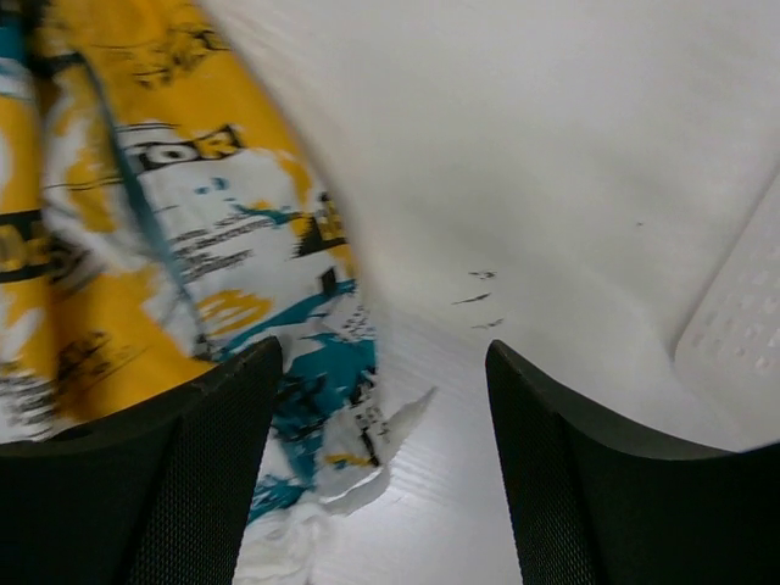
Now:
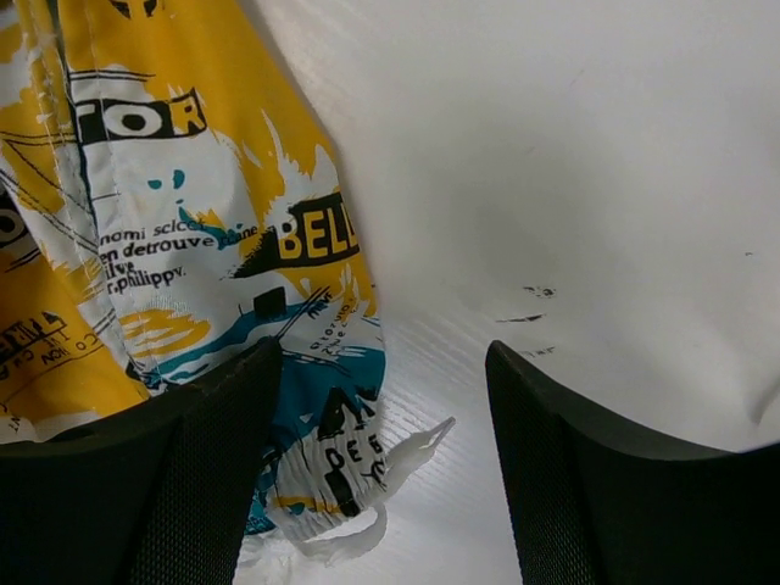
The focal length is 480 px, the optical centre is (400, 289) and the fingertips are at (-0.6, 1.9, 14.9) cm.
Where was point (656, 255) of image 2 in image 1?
[568, 235]
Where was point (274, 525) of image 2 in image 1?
[314, 487]
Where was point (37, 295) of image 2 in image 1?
[86, 315]
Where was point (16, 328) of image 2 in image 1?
[69, 349]
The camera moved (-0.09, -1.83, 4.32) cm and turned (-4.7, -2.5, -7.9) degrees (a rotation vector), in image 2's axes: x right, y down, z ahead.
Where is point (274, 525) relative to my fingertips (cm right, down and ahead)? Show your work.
In image 1: (314, 487)
Lens distortion: small
With the camera's turn undone = (314, 487) rotated by (4.7, 2.5, 7.9) degrees = (315, 429)
Shift in y = 429 - 525 = -96 px
Pixels from centre = 429 - 289 = 140 px
Depth = (focal length * move down - pixels from centre * move ahead) / shift = (480 * (-1.83) - 140 * 4.32) / (-96) = (-878.4 - 604.8) / (-96) = -1483.2 / (-96) = 15.5 cm
Right of the camera = (x - centre x) * depth / focal length = (274 - 400) * 15.5 / 480 = -4.1 cm
Down from the camera = (y - centre y) * depth / focal length = (525 - 289) * 15.5 / 480 = 7.6 cm
From the fingertips = (right, down, depth) - fingertips = (-4.1, 7.6, 15.5) - (-0.6, 1.9, 14.9) = (-3.5, 5.7, 0.6) cm
Between the fingers? no
